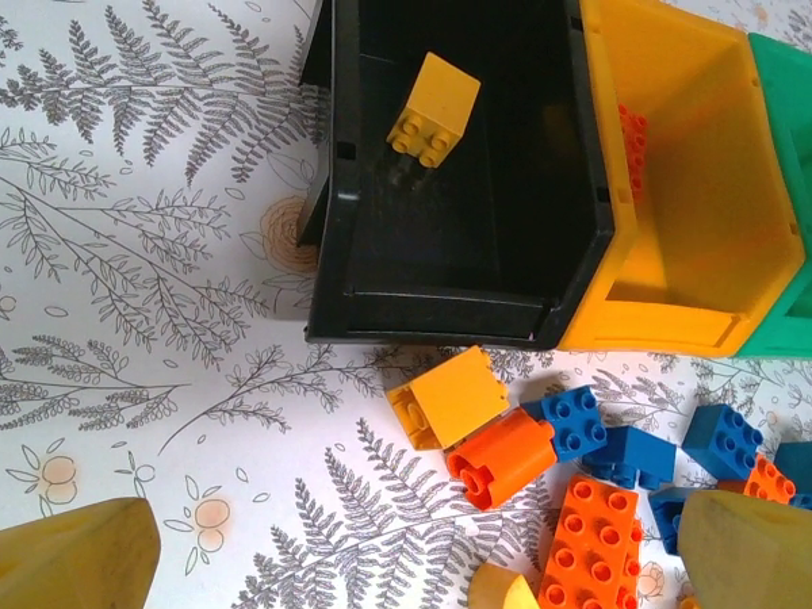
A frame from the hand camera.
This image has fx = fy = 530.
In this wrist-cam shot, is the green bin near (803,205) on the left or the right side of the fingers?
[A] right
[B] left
[A]

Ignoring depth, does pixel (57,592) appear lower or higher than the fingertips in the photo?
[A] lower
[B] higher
[A]

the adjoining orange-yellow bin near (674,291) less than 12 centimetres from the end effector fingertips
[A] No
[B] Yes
[A]

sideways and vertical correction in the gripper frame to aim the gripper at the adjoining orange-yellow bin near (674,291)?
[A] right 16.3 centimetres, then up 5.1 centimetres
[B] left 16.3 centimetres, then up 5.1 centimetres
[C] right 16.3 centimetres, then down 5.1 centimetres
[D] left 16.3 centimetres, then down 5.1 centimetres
[C]

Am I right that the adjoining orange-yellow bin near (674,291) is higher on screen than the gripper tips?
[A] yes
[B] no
[A]

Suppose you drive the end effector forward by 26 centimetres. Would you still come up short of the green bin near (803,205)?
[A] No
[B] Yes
[A]

